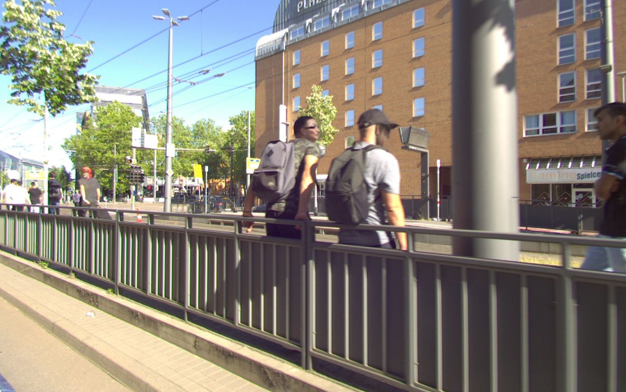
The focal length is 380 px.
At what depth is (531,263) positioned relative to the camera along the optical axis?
8572 mm

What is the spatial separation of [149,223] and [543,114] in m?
29.0

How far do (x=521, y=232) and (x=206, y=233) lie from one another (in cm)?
1427

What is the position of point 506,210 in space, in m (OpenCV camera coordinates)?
(0.98, 0.07, 2.00)

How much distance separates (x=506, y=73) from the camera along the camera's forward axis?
2.03m

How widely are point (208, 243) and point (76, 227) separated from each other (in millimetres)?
6398

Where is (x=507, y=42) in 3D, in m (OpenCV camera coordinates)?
(1.00, -0.77, 2.01)

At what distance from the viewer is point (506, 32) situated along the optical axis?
205cm

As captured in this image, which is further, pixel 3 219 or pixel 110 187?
pixel 110 187

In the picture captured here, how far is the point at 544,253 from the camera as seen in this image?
9707 mm

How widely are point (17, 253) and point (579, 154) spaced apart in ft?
110

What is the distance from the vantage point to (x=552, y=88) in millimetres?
29441

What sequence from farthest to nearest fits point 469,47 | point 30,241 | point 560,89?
1. point 560,89
2. point 30,241
3. point 469,47

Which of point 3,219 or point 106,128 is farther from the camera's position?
point 106,128

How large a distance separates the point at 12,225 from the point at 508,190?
27.7ft

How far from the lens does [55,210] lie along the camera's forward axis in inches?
454

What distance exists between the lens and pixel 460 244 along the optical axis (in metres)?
11.0

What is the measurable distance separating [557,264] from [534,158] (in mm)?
26285

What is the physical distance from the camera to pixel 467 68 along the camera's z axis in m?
2.15

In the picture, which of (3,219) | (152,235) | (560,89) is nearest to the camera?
(3,219)

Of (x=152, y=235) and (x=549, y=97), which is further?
(x=549, y=97)

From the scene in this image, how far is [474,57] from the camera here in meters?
2.10

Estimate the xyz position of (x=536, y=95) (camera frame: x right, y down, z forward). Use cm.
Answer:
(1703, -749, 3008)
